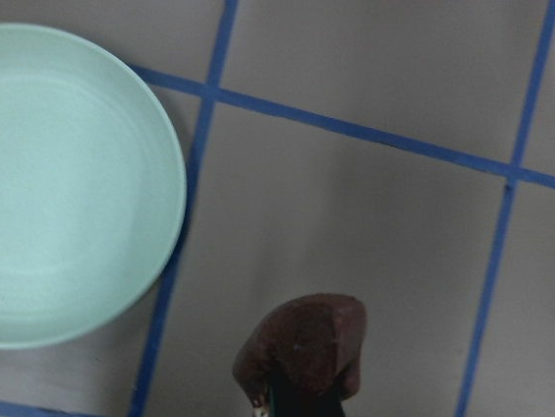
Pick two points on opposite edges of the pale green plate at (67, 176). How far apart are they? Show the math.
True size ≈ 19.1 cm
Edge pixels: (66, 32), (66, 339)
Apparent size = 339 - 32 = 307 px
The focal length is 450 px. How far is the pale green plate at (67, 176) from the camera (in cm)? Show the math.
Distance from the camera = focal length × true size / apparent size = 450 × 19.1 / 307 = 28.0 cm
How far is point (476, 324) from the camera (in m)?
0.356
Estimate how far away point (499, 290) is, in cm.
35.9
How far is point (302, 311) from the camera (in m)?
0.147
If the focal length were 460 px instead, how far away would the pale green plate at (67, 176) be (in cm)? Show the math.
Distance from the camera = focal length × true size / apparent size = 460 × 19.1 / 307 = 28.6 cm
